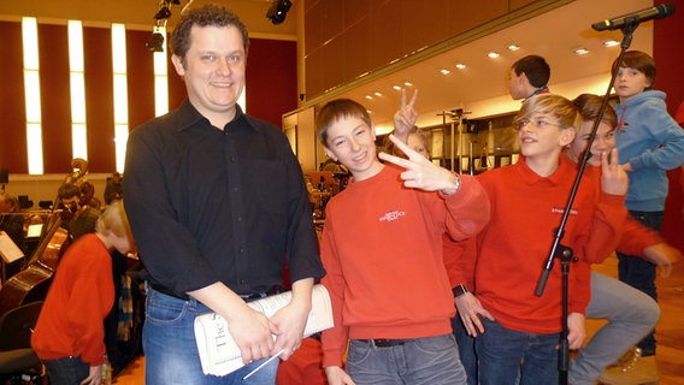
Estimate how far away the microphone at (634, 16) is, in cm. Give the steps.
Opposite edges: (594, 30), (674, 7)
Actual size parallel to the image plane ≈ 29.0 cm
Size in pixels = √((674 - 594)² + (30 - 7)²) = 83 px
Focal length ≈ 520 px
Distance = focal length × actual size / size in pixels = 520 × 29.0 / 83 = 181.7 cm
